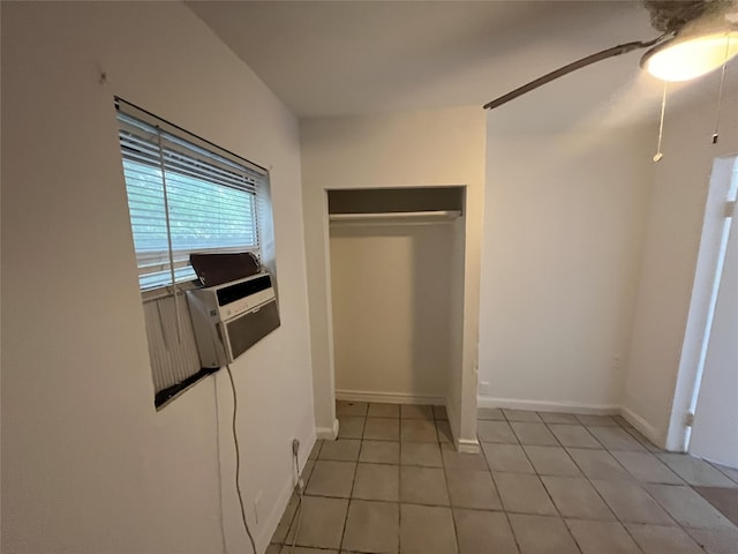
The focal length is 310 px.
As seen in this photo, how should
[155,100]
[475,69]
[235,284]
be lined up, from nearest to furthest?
[155,100] → [235,284] → [475,69]

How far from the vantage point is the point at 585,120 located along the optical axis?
218cm

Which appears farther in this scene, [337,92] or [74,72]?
[337,92]

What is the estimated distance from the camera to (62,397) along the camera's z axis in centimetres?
65

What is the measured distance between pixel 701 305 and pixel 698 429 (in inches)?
34.7

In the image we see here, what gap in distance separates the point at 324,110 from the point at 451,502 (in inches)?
99.8

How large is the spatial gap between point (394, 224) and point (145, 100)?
1.94 metres

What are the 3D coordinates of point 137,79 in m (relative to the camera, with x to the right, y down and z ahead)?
(-0.65, -0.55, 0.86)

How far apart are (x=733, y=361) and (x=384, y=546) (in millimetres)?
2405

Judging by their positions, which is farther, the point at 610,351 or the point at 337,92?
the point at 610,351

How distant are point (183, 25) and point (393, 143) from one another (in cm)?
127

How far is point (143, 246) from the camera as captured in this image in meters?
0.94

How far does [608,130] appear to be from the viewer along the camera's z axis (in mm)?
2363

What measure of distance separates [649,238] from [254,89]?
295 cm

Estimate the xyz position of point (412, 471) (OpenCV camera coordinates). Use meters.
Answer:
(0.29, 1.32, 2.08)

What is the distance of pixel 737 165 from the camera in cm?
189

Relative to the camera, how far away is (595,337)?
8.52ft

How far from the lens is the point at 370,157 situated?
205cm

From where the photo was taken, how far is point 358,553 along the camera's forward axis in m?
1.54

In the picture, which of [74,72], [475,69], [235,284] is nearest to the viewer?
[74,72]

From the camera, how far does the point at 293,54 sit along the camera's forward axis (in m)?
1.36

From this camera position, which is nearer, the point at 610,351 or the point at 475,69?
the point at 475,69

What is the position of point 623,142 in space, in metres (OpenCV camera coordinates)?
(1.96, -1.04, 2.36)
